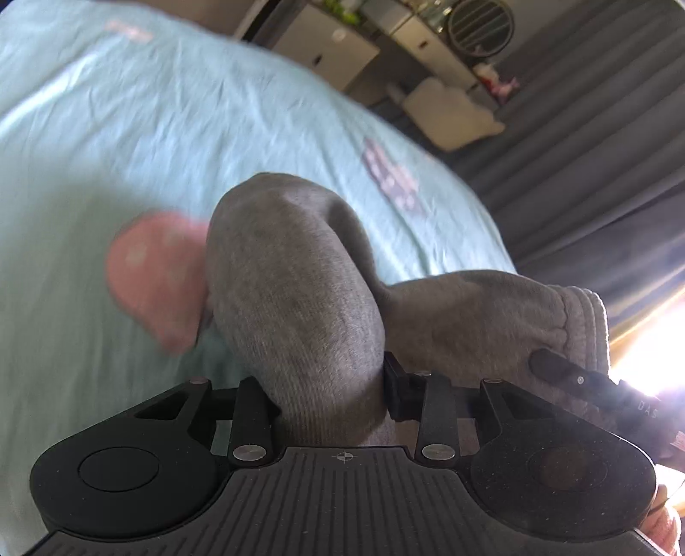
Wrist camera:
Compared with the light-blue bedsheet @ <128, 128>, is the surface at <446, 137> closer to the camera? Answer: no
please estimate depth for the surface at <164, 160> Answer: 20.8 cm, roughly.
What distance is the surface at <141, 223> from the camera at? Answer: I'd estimate 17.8 cm.
